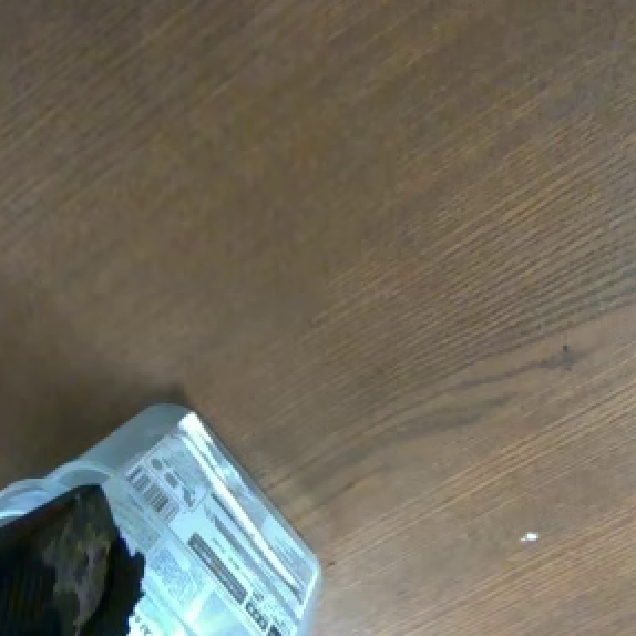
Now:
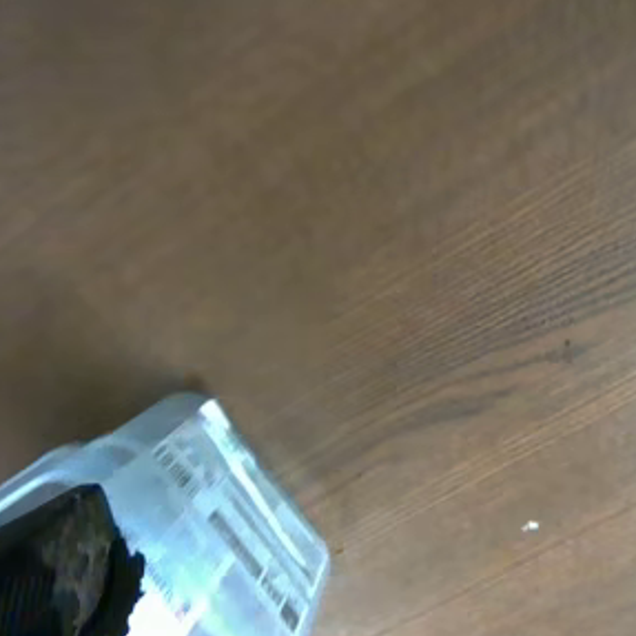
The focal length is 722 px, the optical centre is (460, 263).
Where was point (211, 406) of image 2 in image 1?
[192, 420]
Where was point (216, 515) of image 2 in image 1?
[195, 538]
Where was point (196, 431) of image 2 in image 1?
[176, 446]
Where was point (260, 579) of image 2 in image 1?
[244, 603]
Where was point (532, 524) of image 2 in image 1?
[531, 535]
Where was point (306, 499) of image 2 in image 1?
[295, 512]
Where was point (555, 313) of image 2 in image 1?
[552, 316]
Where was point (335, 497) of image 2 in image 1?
[325, 509]
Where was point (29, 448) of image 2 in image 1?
[8, 461]
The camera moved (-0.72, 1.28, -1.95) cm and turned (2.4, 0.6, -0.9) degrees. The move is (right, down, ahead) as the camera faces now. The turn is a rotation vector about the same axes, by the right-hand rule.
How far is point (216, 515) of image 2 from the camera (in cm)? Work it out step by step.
Same point in image 1: (195, 538)
Lens distortion: small
Corrected for the turn = (195, 538) rotated by (-2.4, -0.6, 0.9) degrees = (177, 570)
Shift in y = 570 - 515 = 55 px
Pixels from centre = 570 - 263 = 307 px
Depth = (focal length · move down - pixels from centre · move ahead) / shift = (722 · 1.28 - 307 · (-1.95)) / 55 = (924.16 - (-598.65)) / 55 = 1522.81 / 55 = 27.7 cm
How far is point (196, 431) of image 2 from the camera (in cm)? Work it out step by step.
Same point in image 1: (176, 446)
Lens distortion: small
Corrected for the turn = (176, 446) rotated by (-2.4, -0.6, 0.9) degrees = (161, 475)
Shift in y = 475 - 431 = 44 px
Pixels from centre = 475 - 263 = 212 px
Depth = (focal length · move down - pixels from centre · move ahead) / shift = (722 · 1.28 - 212 · (-1.95)) / 44 = (924.16 - (-413.4)) / 44 = 1337.56 / 44 = 30.4 cm
